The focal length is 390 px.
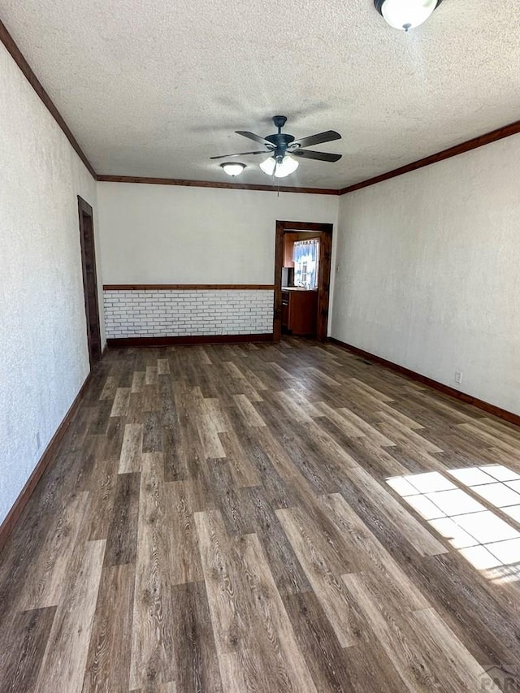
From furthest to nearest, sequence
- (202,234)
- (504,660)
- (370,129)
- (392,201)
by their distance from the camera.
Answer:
(202,234) → (392,201) → (370,129) → (504,660)

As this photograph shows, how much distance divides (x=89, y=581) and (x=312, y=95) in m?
3.46

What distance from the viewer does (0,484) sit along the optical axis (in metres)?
1.97

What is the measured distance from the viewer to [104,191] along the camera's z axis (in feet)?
19.8

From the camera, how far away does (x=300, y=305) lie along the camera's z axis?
7809 mm

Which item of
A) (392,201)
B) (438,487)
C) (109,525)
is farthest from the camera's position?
(392,201)

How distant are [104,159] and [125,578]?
4884 millimetres

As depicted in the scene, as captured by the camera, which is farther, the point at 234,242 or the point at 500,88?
the point at 234,242

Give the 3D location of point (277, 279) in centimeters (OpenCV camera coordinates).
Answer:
(32, -121, 706)

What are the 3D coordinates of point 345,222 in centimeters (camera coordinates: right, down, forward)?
(149, -216, 676)

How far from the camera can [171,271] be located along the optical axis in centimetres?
655

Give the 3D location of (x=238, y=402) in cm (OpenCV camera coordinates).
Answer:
(-23, 59, 407)

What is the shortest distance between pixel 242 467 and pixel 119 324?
4482 millimetres

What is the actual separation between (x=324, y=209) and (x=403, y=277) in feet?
8.12

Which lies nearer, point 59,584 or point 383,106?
point 59,584

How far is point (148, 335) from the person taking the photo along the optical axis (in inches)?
261

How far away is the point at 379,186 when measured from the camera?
571 cm

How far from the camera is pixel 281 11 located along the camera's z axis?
2.01m

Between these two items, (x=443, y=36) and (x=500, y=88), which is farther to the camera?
(x=500, y=88)

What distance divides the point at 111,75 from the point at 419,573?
359 centimetres

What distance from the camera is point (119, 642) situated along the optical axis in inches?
58.8

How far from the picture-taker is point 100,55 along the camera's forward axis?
2.48 metres

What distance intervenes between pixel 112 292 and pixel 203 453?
429cm
